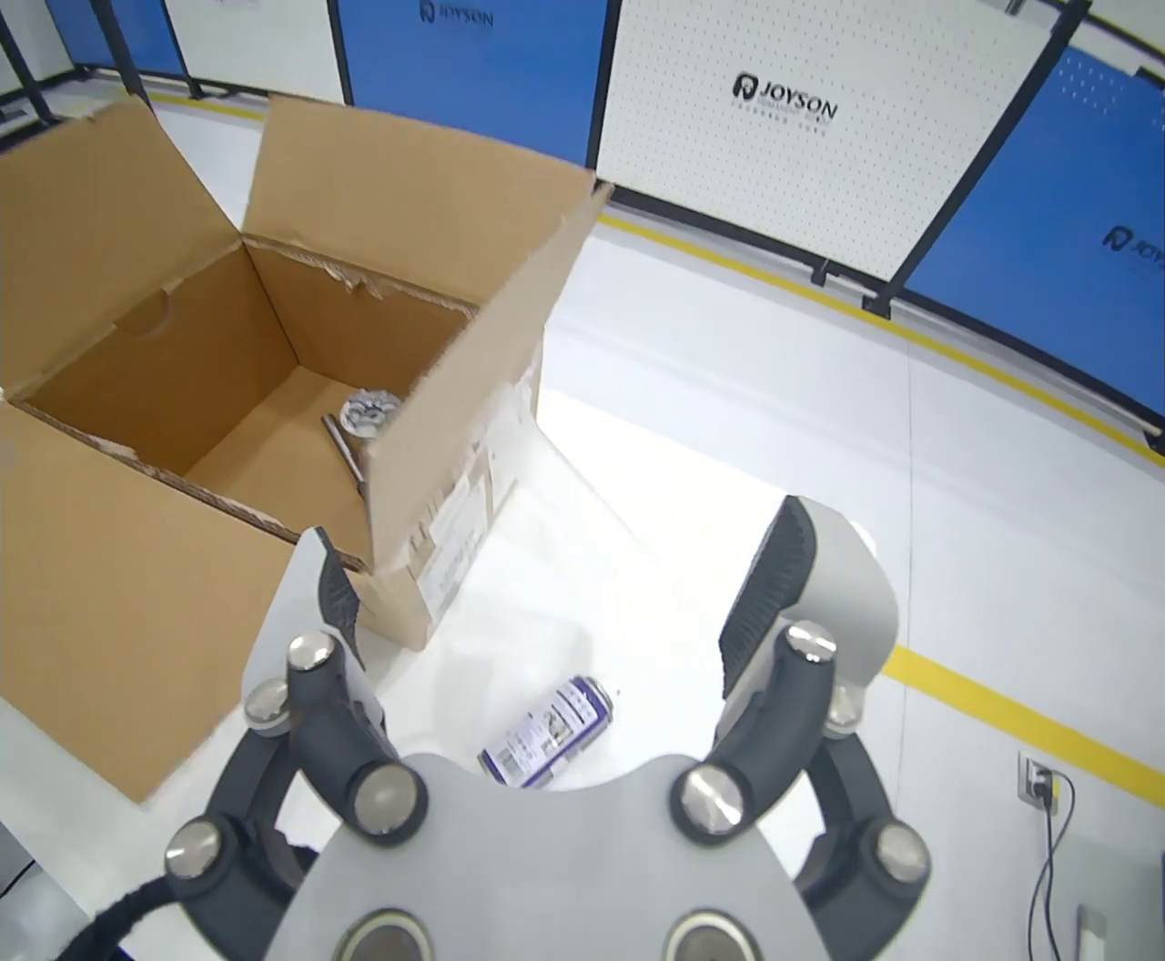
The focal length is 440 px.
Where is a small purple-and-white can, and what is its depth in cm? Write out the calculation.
Pixel: (546, 733)
Edge pixels: (528, 712), (570, 761)
Apparent size = √((570 − 528)² + (761 − 712)²) = 65 px
Real size ≈ 4.1 cm
Distance = focal length × real size / apparent size = 440 × 4.1 / 65 = 27.8 cm
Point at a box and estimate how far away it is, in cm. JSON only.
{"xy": [108, 227], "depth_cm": 29.8}
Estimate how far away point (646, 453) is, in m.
0.496
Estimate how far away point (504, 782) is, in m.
0.280
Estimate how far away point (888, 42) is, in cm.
136.6
